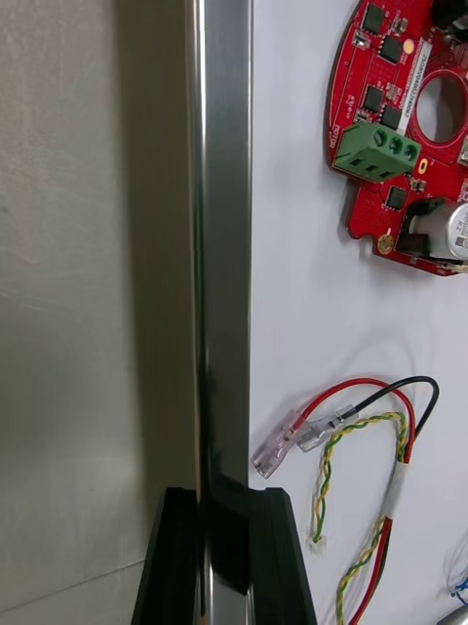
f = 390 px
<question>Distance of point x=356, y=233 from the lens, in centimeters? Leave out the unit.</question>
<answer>12.1</answer>
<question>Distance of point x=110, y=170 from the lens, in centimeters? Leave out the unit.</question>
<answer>9.4</answer>
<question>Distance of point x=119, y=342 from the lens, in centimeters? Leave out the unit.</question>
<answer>10.5</answer>
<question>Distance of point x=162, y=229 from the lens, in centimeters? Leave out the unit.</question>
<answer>10.2</answer>
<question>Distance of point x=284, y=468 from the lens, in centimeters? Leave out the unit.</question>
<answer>14.1</answer>
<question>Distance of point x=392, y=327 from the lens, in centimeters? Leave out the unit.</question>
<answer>14.7</answer>
